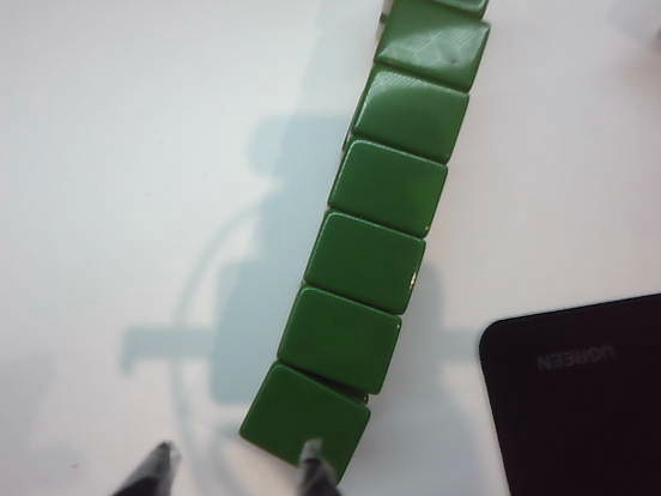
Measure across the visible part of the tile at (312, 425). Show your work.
Physical size ≈ 4.3 cm
Edges: (255, 397), (354, 447)
Apparent size = √((354 - 255)² + (447 - 397)²) = 111 px
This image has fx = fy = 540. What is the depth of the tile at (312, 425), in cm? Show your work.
Depth = focal length · physical size / apparent size = 540 · 4.3 / 111 = 20.9 cm
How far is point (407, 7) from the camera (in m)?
0.237
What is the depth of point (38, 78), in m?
0.280
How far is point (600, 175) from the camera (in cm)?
27.2
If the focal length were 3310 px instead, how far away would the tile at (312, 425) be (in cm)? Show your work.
Depth = focal length · physical size / apparent size = 3310 · 4.3 / 111 = 128.2 cm
